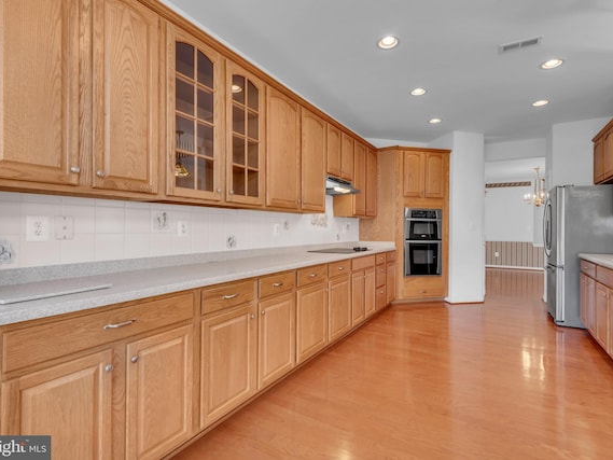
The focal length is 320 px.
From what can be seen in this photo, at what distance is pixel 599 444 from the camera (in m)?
1.65

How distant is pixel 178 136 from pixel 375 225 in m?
3.50

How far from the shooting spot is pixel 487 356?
2823 millimetres

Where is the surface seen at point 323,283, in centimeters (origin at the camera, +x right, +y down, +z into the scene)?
(16, 47, 282)

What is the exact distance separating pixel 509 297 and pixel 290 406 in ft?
15.0

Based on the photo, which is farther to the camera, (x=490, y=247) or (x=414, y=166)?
(x=490, y=247)

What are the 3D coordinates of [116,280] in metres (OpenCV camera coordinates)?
(-0.92, 0.25, 1.60)

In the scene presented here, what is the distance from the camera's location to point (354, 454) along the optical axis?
1.65 m

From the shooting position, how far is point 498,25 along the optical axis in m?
2.19

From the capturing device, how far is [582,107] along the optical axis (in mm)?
3610

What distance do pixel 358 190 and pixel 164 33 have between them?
275 centimetres

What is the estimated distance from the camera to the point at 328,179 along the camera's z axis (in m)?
3.55

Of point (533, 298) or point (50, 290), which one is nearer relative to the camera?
point (50, 290)

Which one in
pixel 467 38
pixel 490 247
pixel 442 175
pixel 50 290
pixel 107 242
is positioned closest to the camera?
pixel 50 290

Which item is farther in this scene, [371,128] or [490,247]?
[490,247]

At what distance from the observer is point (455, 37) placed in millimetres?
2345

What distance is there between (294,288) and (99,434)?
1.40 m

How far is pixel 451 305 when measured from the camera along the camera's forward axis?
4.67 metres

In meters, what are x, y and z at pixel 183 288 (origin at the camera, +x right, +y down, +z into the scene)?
(-0.58, 0.28, 1.57)

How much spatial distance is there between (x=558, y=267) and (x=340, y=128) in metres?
3.00

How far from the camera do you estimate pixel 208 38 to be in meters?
2.06

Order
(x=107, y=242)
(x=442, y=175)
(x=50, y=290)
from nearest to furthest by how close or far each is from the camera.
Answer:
(x=50, y=290)
(x=107, y=242)
(x=442, y=175)

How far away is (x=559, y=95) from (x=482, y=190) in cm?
173
